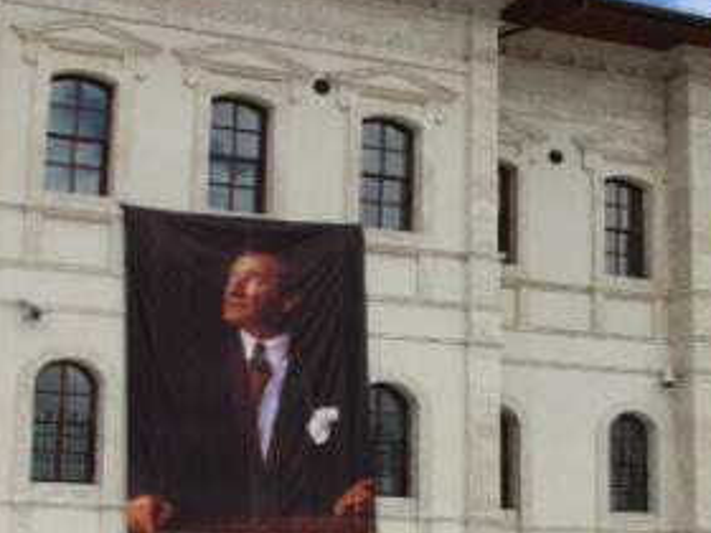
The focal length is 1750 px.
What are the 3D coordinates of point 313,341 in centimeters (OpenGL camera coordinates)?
(-56, -101, -2382)

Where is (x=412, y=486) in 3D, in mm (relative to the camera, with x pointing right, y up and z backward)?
(802, -3107, -24721)

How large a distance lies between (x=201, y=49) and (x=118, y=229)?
2.83 meters

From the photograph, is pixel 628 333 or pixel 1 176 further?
pixel 628 333

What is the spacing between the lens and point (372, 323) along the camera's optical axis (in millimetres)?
24590

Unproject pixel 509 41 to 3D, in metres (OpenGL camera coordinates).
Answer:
(2.48, 3.64, -28.32)

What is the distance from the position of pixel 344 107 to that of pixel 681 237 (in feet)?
23.1

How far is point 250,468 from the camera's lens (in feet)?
76.0

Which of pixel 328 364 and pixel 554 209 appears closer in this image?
pixel 328 364

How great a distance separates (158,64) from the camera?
24.2 meters

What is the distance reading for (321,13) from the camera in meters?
25.2

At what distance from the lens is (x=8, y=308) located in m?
22.8

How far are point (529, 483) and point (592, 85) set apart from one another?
6845 millimetres

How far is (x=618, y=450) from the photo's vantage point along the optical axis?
28.5 meters

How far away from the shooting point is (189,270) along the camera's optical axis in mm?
23471

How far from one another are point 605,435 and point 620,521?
1420 mm

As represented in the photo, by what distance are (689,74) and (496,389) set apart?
293 inches

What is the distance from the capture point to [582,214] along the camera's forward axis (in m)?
28.7

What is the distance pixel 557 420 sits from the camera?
1092 inches

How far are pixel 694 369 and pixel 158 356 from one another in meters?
9.65

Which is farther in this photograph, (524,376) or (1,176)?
(524,376)
